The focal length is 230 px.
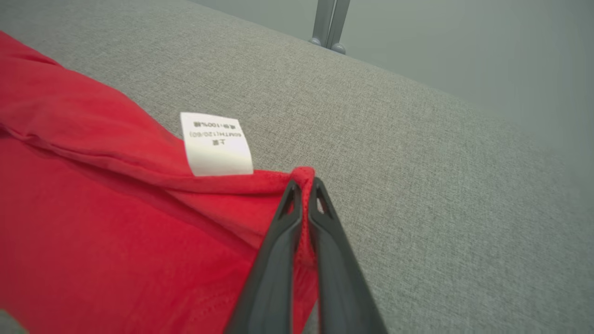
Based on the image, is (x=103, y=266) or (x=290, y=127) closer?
(x=103, y=266)

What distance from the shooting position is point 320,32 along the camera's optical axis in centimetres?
53.5

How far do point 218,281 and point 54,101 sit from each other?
0.551ft

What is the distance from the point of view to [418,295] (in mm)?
133

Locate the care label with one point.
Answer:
(216, 145)

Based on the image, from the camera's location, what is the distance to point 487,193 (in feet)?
0.621

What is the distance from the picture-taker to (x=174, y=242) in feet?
0.418

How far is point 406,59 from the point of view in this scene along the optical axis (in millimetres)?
509

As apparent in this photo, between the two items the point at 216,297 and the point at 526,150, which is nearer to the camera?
the point at 216,297

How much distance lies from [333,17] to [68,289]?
593 mm

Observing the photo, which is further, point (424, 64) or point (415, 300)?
point (424, 64)

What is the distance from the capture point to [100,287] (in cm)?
11.0

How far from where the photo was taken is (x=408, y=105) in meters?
0.244

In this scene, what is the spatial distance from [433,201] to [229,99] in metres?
0.184

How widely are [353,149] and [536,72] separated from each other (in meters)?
0.504

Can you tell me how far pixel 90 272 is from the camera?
0.368ft

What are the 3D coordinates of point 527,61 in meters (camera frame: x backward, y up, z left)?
(-0.413, 0.197, -0.437)

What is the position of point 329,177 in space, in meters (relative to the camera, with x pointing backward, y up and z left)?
(-0.168, -0.009, -0.024)
